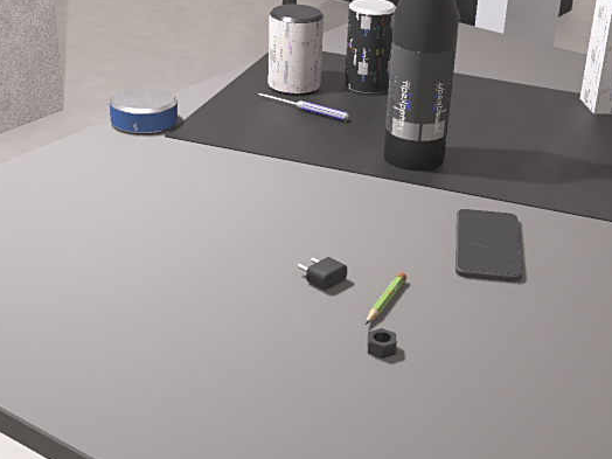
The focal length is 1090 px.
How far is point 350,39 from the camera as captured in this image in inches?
59.42

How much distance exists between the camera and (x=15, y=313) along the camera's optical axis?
1.018 metres

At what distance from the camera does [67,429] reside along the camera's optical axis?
34.42 inches

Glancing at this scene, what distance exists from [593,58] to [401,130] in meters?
0.370

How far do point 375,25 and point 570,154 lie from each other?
12.67 inches

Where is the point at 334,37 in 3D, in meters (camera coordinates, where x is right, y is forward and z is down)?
(0.046, 1.755, -0.308)

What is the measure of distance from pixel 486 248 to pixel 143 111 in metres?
0.483

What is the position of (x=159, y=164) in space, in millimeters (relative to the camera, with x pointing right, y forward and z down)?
(-175, 1313, -78)

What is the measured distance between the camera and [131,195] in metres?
1.237

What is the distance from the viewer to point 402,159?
4.321 ft

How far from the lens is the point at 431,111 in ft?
4.213

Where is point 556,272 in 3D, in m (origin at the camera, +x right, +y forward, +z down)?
(0.261, 1.119, 0.045)

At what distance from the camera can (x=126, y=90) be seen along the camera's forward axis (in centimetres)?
142.2

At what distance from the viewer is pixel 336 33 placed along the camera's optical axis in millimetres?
1776

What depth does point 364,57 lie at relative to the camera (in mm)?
1506
